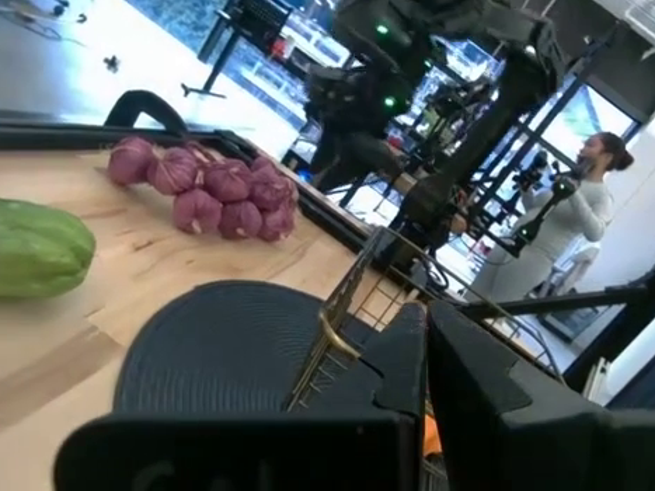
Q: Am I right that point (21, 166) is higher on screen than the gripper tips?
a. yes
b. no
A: a. yes
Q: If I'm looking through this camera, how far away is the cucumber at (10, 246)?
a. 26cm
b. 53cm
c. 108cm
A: a. 26cm
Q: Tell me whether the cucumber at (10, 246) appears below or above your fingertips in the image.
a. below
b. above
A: b. above
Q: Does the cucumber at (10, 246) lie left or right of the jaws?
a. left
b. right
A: a. left
